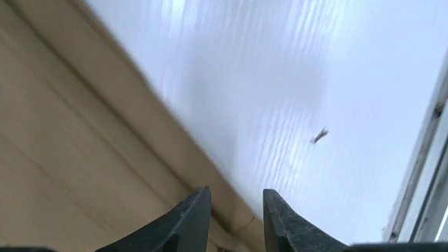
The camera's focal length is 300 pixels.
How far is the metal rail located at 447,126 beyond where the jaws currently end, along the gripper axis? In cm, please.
7.3cm.
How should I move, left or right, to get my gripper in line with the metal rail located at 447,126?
Right.
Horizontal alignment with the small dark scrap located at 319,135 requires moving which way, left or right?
Right.
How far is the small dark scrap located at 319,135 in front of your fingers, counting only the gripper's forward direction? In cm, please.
6.1cm.
